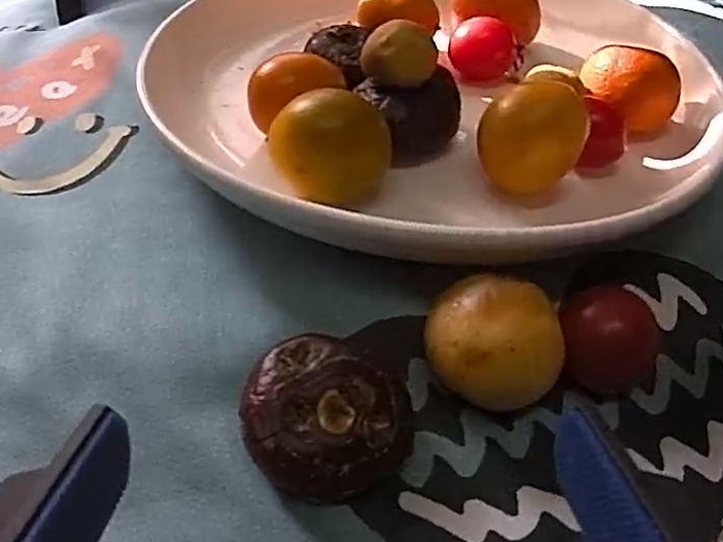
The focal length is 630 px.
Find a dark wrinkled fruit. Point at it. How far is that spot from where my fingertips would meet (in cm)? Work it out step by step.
Where the fingertips would meet: pixel (339, 405), depth ≈ 13.1 cm
Dark wrinkled fruit: pixel (326, 421), depth ≈ 14.5 cm
Ahead = object depth − fingertip depth = 14.5 − 13.1 = 1.4 cm
Right of the fingertips ≈ -0.3 cm
Down from the fingertips ≈ 0.8 cm
Distance = √(ahead² + right² + down²) = √(1.4² + (-0.3)² + 0.8²) = 1.6 cm
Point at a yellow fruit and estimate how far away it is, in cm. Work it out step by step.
Pixel: (492, 328)
Opposite edges: (424, 343), (563, 343)
Size in the image = 563 − 424 = 139 px
Physical size ≈ 3.6 cm
Distance = focal length × physical size / size in the image = 630 × 3.6 / 139 = 16.3 cm
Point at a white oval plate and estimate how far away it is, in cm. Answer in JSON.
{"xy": [269, 22], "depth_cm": 31.8}
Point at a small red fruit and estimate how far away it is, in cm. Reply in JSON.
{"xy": [612, 337], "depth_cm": 15.7}
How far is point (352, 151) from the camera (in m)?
0.201
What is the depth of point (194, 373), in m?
0.174
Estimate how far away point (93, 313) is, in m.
0.189
